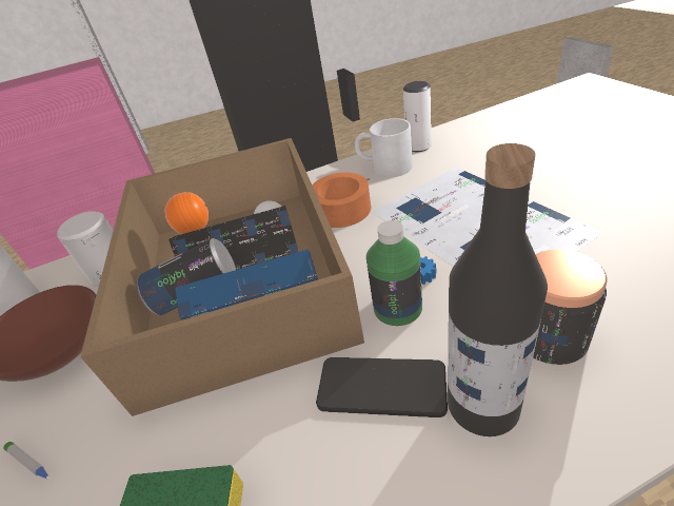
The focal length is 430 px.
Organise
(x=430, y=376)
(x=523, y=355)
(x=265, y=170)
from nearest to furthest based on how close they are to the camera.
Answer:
(x=523, y=355), (x=430, y=376), (x=265, y=170)

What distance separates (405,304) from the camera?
0.55 m

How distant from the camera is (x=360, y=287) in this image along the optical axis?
64.0 centimetres

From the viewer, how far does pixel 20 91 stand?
1451 mm

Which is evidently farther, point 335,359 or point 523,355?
point 335,359

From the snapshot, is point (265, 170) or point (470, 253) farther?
point (265, 170)

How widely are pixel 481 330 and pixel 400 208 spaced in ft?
1.49

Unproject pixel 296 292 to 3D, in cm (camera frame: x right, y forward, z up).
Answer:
(-4.5, 47.8, -4.4)

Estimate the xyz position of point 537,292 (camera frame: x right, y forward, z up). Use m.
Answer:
(0.152, 0.328, -0.030)

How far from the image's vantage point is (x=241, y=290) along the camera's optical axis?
1.747 ft

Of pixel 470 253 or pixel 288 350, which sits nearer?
pixel 470 253

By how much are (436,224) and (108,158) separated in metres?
1.45

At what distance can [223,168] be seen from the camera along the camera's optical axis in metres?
0.78

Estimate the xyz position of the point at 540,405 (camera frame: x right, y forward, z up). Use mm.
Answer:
(217, 461, -162)

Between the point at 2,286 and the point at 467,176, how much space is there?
0.81 meters

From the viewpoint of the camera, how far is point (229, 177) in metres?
0.80

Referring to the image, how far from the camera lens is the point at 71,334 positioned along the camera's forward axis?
0.65 metres

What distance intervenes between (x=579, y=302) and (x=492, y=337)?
14.2 cm

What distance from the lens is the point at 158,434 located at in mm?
506

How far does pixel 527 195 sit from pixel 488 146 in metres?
0.66

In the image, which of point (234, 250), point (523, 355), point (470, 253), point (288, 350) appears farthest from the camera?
point (234, 250)

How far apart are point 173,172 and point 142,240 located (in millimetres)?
133

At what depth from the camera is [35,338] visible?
0.65 meters
